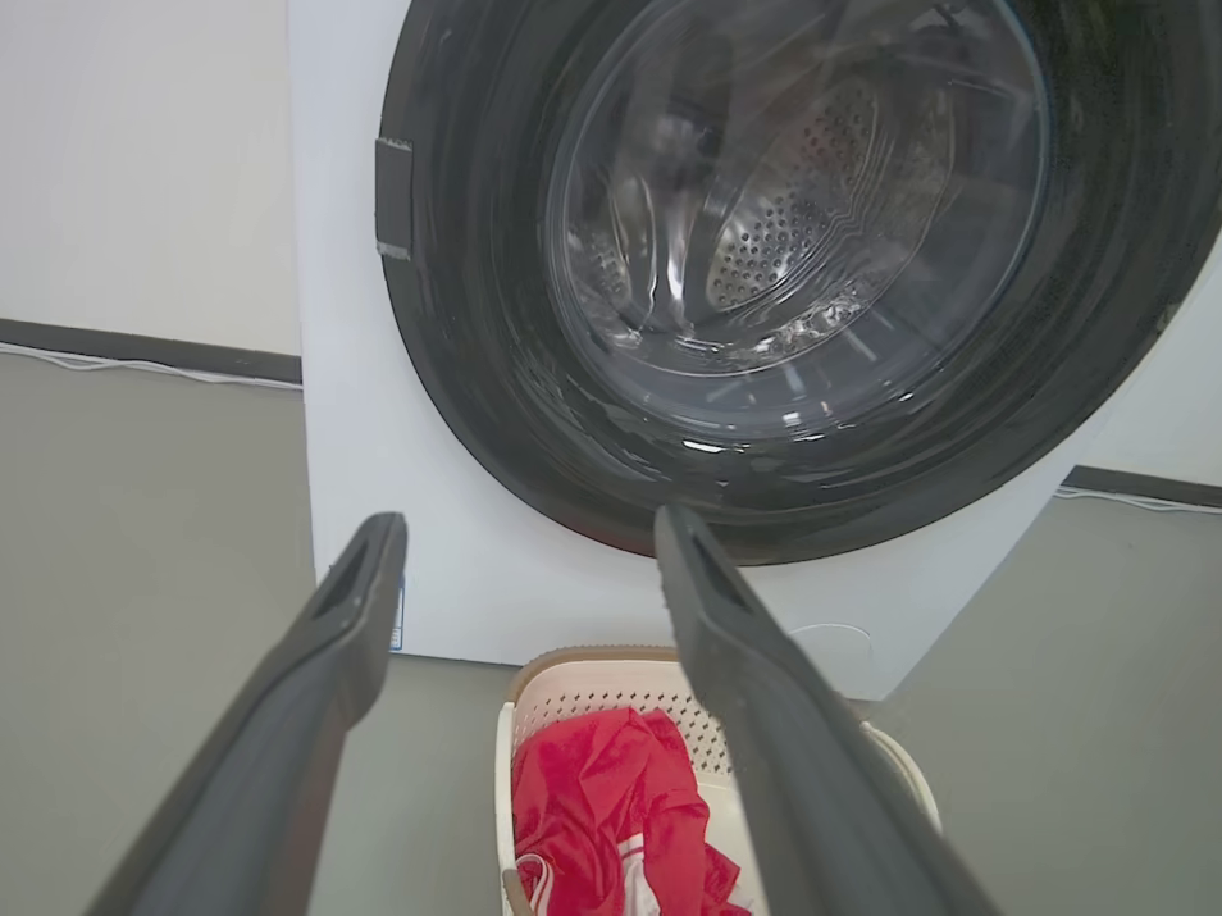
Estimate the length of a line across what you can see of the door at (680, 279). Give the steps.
Real span ≈ 50.4 cm
Endpoints: (388, 279), (1194, 279)
Apparent span = 1194 - 388 = 806 px
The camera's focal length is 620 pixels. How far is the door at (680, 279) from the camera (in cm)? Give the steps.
Distance from the camera = focal length · real span / apparent span = 620 · 50.4 / 806 = 38.8 cm
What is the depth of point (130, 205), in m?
0.881
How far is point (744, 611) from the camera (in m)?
0.080
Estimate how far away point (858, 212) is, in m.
0.429
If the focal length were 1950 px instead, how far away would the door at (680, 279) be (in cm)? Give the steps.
Distance from the camera = focal length · real span / apparent span = 1950 · 50.4 / 806 = 121.9 cm
